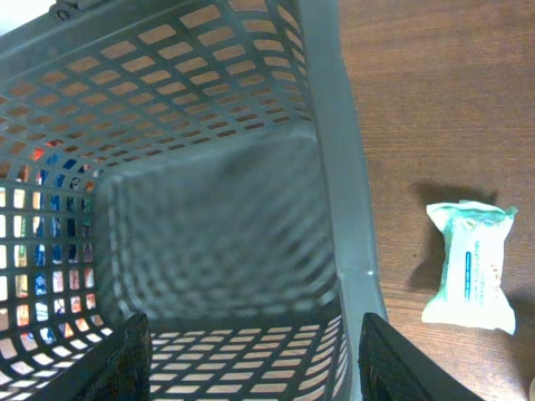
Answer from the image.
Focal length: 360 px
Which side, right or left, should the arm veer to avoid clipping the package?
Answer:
left
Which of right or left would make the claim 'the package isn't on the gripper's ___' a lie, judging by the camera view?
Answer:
right
